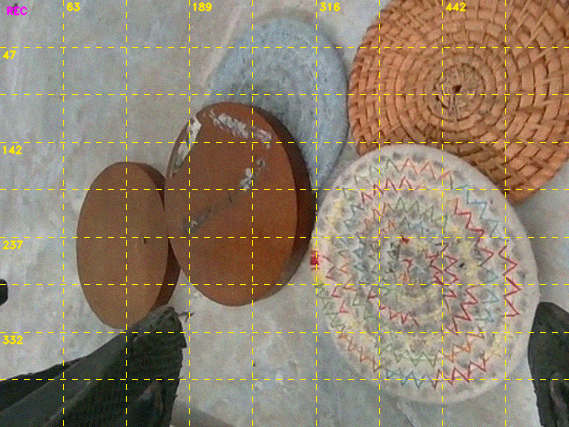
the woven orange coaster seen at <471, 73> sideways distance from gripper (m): 0.049 right
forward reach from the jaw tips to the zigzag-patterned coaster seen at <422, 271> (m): 0.090
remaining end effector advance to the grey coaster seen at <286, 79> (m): 0.178
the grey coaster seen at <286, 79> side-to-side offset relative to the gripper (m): 0.036 left
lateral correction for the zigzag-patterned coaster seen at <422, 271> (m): 0.028 right
